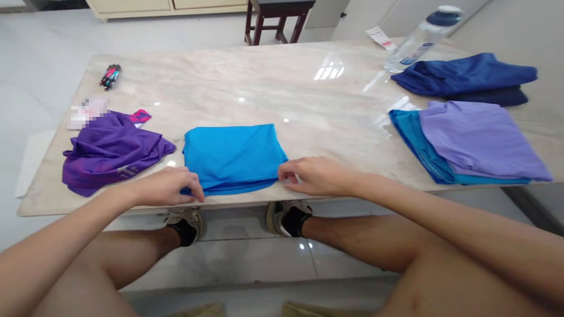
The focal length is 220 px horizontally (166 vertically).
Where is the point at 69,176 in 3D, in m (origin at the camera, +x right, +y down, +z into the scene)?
(-0.453, 0.064, 0.400)

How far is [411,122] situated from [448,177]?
173 millimetres

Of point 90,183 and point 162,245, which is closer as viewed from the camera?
point 90,183

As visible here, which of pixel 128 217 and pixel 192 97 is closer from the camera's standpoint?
pixel 192 97

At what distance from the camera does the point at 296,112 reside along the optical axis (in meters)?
0.63

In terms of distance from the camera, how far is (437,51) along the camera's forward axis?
90.5 centimetres

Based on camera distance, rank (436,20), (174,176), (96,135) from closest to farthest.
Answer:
(174,176), (96,135), (436,20)

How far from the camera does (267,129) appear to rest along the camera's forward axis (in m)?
0.54

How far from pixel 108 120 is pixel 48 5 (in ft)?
9.25

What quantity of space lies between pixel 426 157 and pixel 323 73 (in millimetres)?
407

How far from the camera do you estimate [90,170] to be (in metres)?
0.39

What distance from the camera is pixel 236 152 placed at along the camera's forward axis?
0.50 m

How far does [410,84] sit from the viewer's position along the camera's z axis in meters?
0.76

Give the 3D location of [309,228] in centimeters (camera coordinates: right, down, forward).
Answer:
(5.7, 24.0, 70.2)

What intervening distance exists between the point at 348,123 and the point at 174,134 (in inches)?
18.16

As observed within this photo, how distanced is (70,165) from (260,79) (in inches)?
23.58

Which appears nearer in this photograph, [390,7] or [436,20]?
[436,20]

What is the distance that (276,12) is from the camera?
993 mm

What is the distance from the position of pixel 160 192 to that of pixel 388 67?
84.9 centimetres

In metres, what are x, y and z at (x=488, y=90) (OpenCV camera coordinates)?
(0.555, -0.267, 0.772)

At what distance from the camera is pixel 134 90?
569 mm

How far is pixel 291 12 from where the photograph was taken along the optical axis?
3.334 ft

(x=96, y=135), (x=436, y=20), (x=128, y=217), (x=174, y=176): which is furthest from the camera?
(x=128, y=217)
